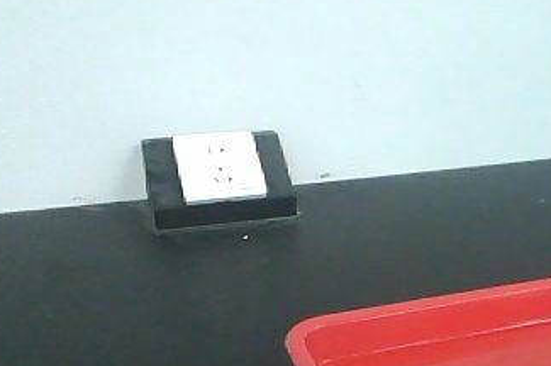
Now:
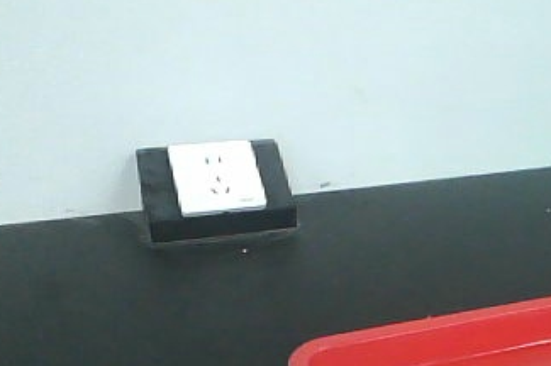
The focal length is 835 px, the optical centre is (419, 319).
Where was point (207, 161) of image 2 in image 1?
[210, 151]
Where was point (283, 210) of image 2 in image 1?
[284, 199]
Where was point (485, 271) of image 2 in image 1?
[478, 258]
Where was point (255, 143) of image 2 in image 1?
[256, 134]
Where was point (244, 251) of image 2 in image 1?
[246, 238]
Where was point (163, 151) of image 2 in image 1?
[168, 142]
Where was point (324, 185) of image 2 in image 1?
[324, 176]
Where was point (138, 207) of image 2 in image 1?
[143, 196]
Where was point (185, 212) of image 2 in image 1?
[189, 200]
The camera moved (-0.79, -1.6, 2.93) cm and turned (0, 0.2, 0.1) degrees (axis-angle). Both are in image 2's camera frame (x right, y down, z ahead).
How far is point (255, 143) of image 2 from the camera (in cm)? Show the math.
Match in image 1: (256, 134)
Lens distortion: small
With the camera's turn undone = (256, 134) rotated by (0, -0.2, -0.1) degrees = (253, 134)
Parallax in y = 134 - 143 = -9 px, too small to triangulate
Depth ~ 90.6 cm
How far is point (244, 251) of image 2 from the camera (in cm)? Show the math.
Match in image 1: (246, 238)
Lens distortion: small
With the camera's turn undone = (246, 238) rotated by (0, -0.2, -0.1) degrees = (243, 238)
Parallax in y = 238 - 251 = -13 px
Pixels from centre = 238 - 319 = -81 px
Depth = (focal length * move down - pixels from centre * move ahead) / parallax = (835 * (-1.6) - (-81) * 2.93) / (-13) = (-1336 - (-237.33)) / (-13) = -1098.67 / (-13) = 84.5 cm
